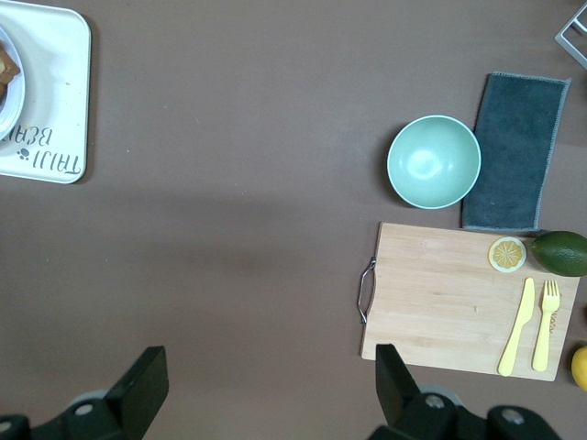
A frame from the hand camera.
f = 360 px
Q1. For moving the green bowl seen at 435,155 to the tray seen at 443,306, state the direction in the image: up or down.
A1. Down.

Q2. Considering the gripper fingers open to 10 cm, is the green bowl seen at 435,155 narrow enough to fit between them? (Y/N)
A2. N.

Q3. Would moving the green bowl seen at 435,155 left or right bring it to the horizontal centre of the image?
A3. Left.

